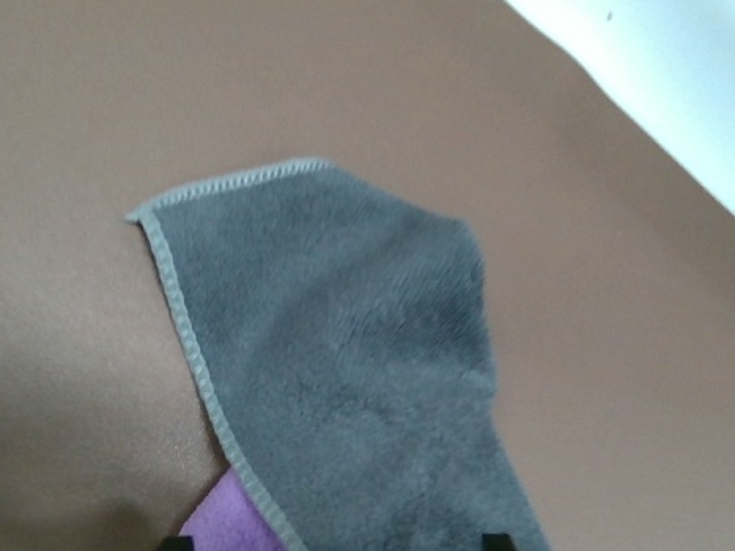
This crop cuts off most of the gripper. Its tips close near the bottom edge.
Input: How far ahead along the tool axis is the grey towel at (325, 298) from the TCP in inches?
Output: about 2.2 inches
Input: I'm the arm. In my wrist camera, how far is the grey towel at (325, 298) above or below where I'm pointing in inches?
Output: up by 2.5 inches
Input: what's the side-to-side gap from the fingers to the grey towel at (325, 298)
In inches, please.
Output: left by 0.3 inches
